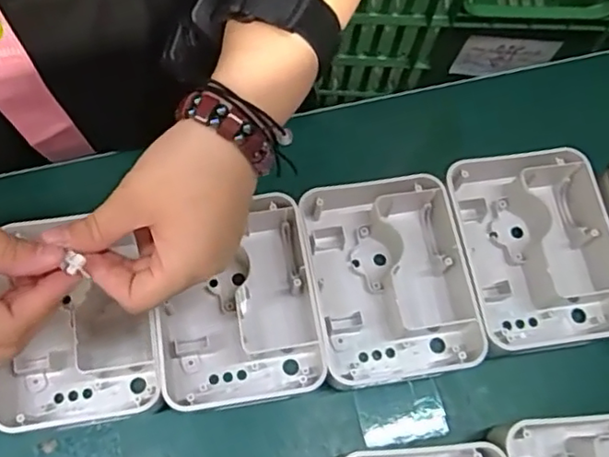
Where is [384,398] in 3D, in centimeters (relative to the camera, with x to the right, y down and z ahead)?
(5.1, 10.9, 39.4)

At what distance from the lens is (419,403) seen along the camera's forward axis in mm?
393

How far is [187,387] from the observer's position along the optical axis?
0.383m

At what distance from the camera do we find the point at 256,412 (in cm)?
39.0

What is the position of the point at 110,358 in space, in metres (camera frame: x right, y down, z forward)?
(-0.125, 0.084, 0.387)

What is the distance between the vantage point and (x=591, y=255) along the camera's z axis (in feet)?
1.375

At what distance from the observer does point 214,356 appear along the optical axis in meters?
0.391

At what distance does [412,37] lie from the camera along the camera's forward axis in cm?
56.1

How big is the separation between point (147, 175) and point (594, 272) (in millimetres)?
305

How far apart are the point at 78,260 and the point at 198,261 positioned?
56 millimetres

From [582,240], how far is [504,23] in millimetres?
217

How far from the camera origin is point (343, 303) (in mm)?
415

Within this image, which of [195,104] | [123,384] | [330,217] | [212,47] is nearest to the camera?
[195,104]

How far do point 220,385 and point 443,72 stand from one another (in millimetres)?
383

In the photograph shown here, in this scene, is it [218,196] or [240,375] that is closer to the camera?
[218,196]

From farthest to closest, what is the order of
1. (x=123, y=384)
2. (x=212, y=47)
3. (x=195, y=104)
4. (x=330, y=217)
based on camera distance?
(x=330, y=217) → (x=123, y=384) → (x=212, y=47) → (x=195, y=104)

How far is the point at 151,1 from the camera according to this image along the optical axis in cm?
32.9

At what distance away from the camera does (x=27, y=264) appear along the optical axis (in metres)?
0.273

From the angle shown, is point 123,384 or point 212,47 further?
point 123,384

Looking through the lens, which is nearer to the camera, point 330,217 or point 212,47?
point 212,47

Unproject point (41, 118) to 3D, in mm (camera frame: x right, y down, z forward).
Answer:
(-164, -69, 373)

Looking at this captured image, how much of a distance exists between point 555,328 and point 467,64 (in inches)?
11.36

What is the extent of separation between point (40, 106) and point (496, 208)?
0.308 m
